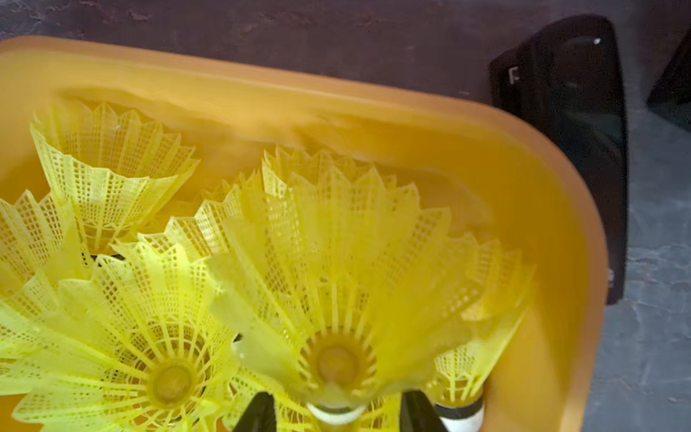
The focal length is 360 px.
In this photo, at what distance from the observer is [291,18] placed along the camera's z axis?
180mm

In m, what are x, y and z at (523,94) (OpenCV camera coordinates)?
(0.066, -0.043, 0.137)

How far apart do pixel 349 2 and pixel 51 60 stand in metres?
0.127

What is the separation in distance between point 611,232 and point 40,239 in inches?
8.59

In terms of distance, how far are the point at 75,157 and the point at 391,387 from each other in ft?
0.473

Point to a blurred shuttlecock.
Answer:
(329,284)

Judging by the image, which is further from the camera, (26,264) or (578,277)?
(26,264)

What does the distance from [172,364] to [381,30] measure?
0.161 metres

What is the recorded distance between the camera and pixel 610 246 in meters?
0.135

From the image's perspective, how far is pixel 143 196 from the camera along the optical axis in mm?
145

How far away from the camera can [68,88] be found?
5.67 inches

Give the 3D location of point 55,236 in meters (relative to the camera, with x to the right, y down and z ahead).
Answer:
(-0.116, 0.007, 0.143)

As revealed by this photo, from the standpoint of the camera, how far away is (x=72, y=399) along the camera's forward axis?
0.125 metres

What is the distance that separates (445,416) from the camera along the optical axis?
15.4 centimetres

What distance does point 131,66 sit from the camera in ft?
0.401

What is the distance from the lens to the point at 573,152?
129mm

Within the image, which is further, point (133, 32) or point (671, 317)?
point (133, 32)

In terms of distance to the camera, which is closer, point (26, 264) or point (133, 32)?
point (26, 264)
